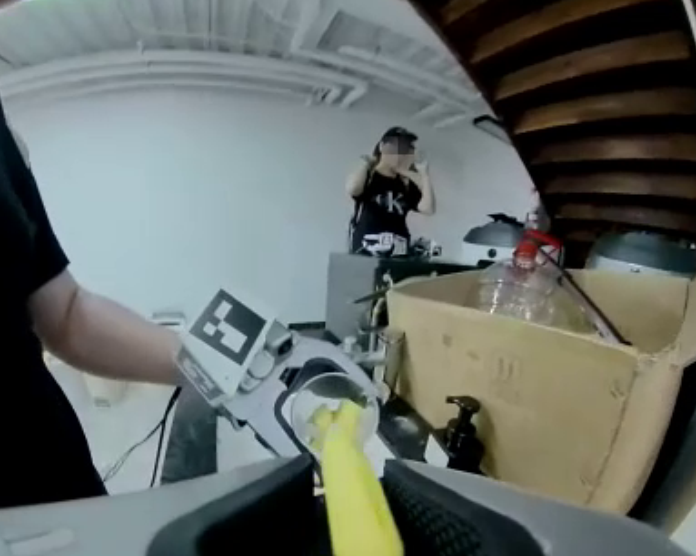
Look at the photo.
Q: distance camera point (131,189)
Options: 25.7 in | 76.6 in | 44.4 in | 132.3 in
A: 76.6 in
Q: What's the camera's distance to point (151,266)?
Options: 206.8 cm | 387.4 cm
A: 206.8 cm
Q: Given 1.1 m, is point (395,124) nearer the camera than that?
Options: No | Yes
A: No
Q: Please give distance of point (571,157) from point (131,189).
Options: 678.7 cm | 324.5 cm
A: 324.5 cm
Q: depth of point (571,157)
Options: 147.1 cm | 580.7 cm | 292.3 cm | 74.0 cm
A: 147.1 cm
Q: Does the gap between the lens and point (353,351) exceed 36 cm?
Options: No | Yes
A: Yes
